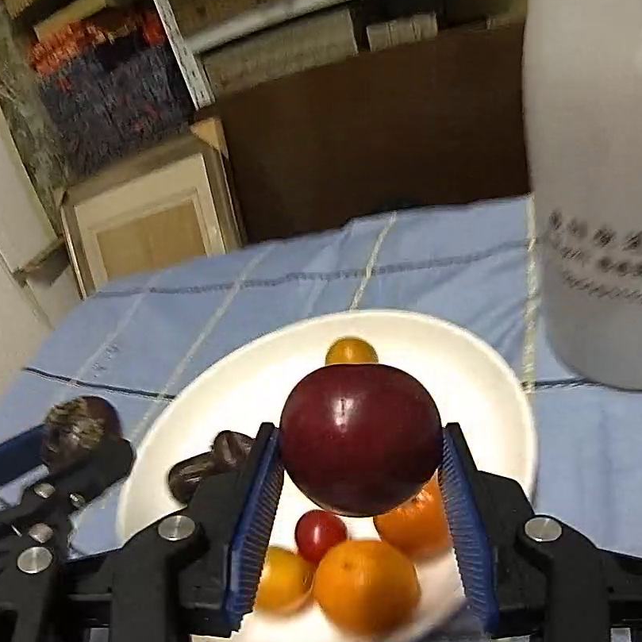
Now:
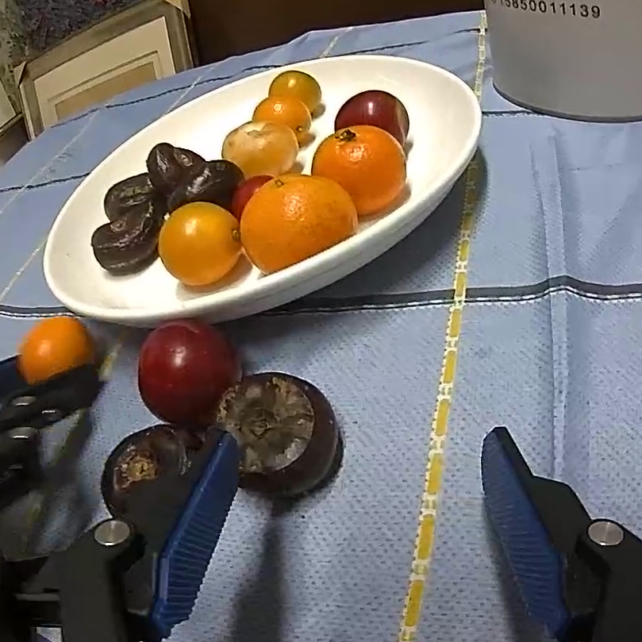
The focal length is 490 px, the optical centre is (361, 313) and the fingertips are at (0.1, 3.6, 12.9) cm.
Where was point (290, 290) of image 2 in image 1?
out of view
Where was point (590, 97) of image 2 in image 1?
out of view
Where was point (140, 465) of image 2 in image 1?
out of view
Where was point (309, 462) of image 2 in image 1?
out of view
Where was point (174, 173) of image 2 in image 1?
[237, 461]
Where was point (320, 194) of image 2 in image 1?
[381, 570]
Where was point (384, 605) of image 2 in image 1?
out of view
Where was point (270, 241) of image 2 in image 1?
[342, 613]
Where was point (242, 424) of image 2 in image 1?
out of view
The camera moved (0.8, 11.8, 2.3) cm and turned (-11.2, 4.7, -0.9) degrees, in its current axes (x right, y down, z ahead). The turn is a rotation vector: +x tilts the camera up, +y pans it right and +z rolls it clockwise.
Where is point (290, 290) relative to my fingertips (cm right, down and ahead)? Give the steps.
Match in image 1: out of view, so can't triangulate
Depth by eye ≈ 17.4 cm
Right of the camera = (x - centre x) × depth / focal length = (290 - 361) × 17.4 / 490 = -2.5 cm
Down from the camera = (y - centre y) × depth / focal length = (290 - 313) × 17.4 / 490 = -0.8 cm
From the fingertips = (right, down, depth) - fingertips = (-2.5, -0.8, 17.4) - (0.1, 3.6, 12.9) = (-2.6, -4.4, 4.5) cm
Between the fingers? no
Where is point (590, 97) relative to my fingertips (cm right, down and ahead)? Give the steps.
Match in image 1: out of view, so can't triangulate
Depth by eye ≈ 25.6 cm
Right of the camera ≈ 14.1 cm
Down from the camera ≈ -13.3 cm
From the fingertips = (right, down, depth) - fingertips = (14.1, -13.3, 25.6) - (0.1, 3.6, 12.9) = (14.0, -16.9, 12.7) cm
Between the fingers? no
